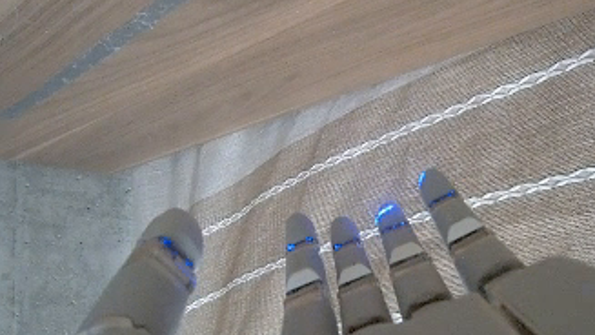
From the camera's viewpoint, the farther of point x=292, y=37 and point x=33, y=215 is point x=33, y=215.
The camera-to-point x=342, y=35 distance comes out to 44 centimeters.
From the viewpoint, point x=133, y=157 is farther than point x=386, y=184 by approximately 31 centimeters.
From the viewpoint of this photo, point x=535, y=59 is 42 centimeters away.
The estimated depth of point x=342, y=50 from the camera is 47 centimeters.
